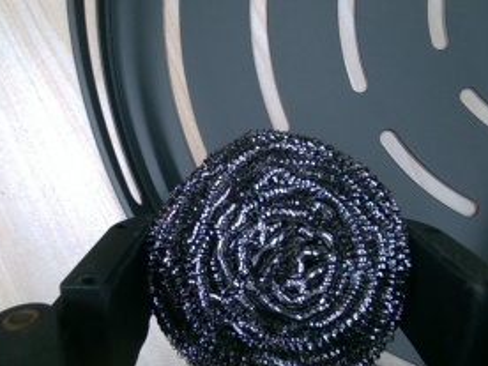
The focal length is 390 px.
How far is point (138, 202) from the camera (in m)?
0.181
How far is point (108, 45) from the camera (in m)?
0.176
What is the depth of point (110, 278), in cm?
6.8
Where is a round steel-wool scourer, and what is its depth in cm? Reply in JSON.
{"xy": [282, 260], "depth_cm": 6.8}
